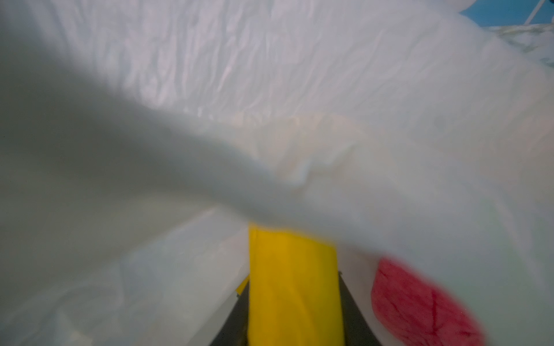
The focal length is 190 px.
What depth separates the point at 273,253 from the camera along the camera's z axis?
63 millimetres

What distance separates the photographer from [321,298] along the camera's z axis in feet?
0.203

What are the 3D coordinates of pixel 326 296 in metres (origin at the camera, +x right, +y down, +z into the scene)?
(0.011, 0.039, 0.063)

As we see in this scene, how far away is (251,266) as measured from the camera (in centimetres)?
6.9

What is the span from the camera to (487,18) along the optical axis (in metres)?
0.341

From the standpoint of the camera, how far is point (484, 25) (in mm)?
348

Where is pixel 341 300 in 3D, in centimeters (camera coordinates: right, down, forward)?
(1.7, 4.3, 6.7)

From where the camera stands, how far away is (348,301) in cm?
6.8

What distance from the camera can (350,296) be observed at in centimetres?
7.0

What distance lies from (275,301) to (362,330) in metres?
0.028

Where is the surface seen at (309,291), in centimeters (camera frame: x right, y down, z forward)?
(0.5, 3.7, 6.1)

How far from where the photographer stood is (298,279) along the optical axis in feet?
0.201

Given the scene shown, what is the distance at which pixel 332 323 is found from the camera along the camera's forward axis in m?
0.061
